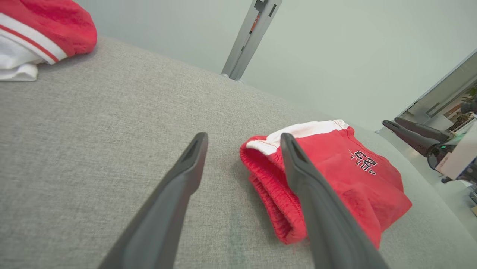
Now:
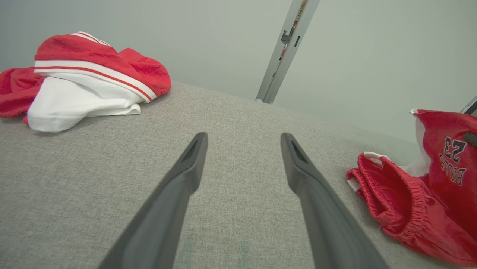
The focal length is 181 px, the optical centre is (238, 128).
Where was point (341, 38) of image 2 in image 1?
[319, 14]
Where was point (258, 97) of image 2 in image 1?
[223, 71]
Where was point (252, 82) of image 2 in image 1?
[218, 53]
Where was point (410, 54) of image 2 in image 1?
[380, 42]
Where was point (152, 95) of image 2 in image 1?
[59, 54]
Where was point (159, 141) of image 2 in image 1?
[59, 126]
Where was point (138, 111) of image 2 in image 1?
[32, 76]
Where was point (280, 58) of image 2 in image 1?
[250, 31]
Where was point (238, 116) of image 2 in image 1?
[193, 93]
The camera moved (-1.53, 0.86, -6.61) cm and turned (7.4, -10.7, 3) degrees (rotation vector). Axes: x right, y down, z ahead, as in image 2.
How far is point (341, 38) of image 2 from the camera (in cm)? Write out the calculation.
Same point in image 1: (319, 14)
Lens distortion: small
Corrected for the turn = (319, 14) rotated by (-7.4, 10.7, -3) degrees = (350, 30)
Parallax in x = 350 - 341 = 9 px, too small to triangulate
Depth ≈ 61.3 cm
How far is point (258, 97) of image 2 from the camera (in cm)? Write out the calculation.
Same point in image 1: (223, 71)
Lens distortion: small
Corrected for the turn = (223, 71) rotated by (-7.4, 10.7, -3) degrees = (255, 96)
Parallax in x = 255 - 258 = -3 px, too small to triangulate
Depth ≈ 73.1 cm
